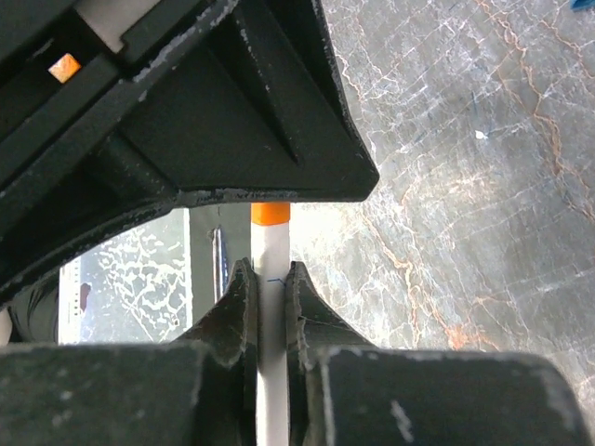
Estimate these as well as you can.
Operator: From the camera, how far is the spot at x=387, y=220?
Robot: I'd estimate 24.6 cm.
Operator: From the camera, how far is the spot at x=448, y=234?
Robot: I'd estimate 21.9 cm.
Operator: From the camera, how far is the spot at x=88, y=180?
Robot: I'd estimate 7.8 cm.
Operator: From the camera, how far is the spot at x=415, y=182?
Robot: I'd estimate 23.4 cm.
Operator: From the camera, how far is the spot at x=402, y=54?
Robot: I'd estimate 24.6 cm.
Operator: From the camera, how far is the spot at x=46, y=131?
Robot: I'd estimate 6.1 cm.
